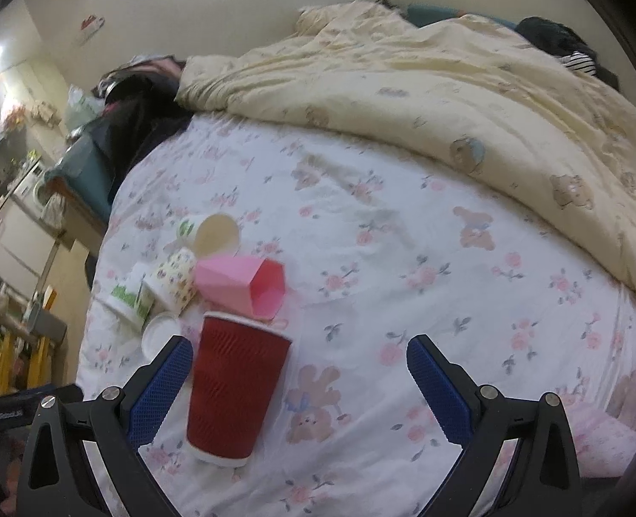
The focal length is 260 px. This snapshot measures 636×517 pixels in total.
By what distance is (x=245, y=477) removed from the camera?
17.5cm

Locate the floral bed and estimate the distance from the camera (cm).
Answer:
[395,257], 28.9 cm

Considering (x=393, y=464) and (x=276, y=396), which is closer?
(x=393, y=464)

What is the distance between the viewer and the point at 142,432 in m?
0.056

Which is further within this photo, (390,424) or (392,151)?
(392,151)

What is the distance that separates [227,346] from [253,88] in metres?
0.655

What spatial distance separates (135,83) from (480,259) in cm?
132.7

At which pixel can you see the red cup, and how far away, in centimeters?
[236, 384], 18.1 centimeters

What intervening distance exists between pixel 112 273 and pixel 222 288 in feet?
0.968

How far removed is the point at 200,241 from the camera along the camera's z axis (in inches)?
11.78

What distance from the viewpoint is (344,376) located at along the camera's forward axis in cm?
22.8

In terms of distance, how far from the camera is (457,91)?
36.2 centimetres

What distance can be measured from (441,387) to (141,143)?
3.497 ft

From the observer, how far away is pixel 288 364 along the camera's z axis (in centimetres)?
24.7

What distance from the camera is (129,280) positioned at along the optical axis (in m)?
0.286

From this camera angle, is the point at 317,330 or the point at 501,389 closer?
the point at 501,389

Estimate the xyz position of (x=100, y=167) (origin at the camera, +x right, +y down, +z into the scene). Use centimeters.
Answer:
(-56.8, -24.7, 48.3)

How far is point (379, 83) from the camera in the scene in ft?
1.339

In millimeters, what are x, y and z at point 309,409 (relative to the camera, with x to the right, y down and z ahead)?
(-6, 139, 213)
